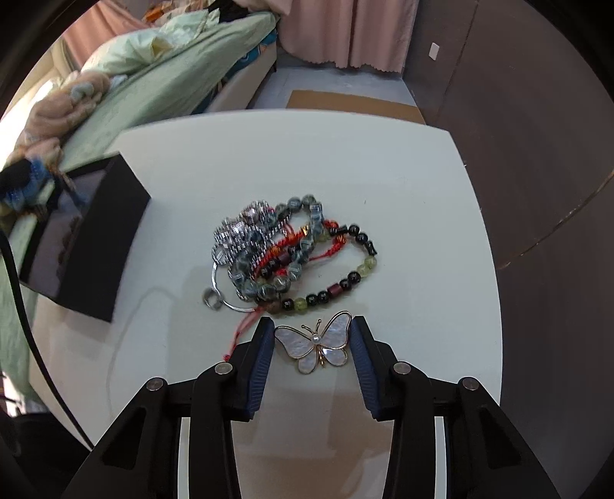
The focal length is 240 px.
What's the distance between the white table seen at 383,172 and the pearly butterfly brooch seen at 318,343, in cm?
Roughly 13.9 centimetres.
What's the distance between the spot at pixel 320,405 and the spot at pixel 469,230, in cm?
Roughly 16.2 centimetres.
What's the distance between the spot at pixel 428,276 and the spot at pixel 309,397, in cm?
Roughly 10.4 centimetres.
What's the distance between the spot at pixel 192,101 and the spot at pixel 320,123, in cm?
Roughly 42.6 centimetres.
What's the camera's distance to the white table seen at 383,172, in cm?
Roughly 17.5 centimetres.
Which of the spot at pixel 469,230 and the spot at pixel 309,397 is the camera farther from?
The spot at pixel 469,230.
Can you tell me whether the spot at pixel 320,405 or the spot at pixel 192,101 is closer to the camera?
The spot at pixel 320,405.
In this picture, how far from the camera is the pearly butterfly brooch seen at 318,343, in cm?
Roughly 12.6 centimetres.
